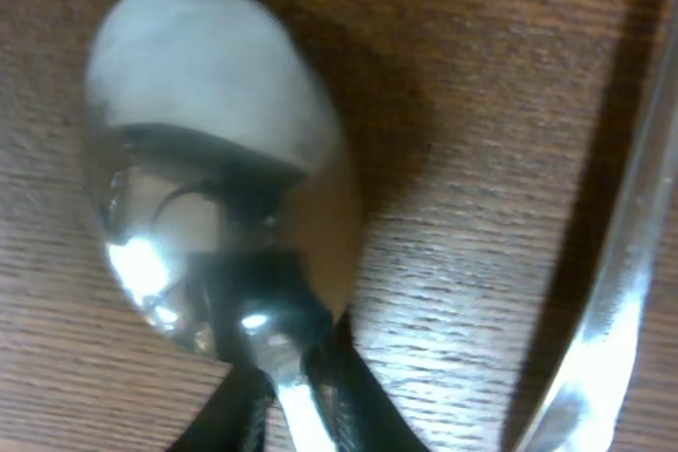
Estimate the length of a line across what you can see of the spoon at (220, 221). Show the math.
True size ≈ 4.5 cm
Edge pixels: (106, 251), (355, 186)
Apparent size = √((355 - 106)² + (251 - 186)²) = 257 px
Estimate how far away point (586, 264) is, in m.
0.090
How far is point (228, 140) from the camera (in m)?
0.069
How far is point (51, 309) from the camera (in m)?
0.098
